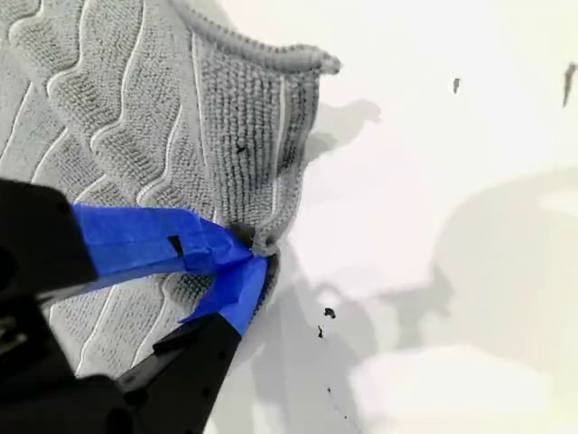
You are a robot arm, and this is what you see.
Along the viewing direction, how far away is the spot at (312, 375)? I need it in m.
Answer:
Roughly 0.144 m.
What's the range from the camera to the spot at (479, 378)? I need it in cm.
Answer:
Roughly 12.1 cm.
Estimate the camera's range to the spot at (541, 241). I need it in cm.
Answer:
Roughly 10.6 cm.
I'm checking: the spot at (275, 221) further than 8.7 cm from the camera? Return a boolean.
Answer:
True
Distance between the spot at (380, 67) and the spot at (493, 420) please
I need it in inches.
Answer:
Roughly 4.2 in.
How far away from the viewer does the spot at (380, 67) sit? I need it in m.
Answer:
Roughly 0.109 m.
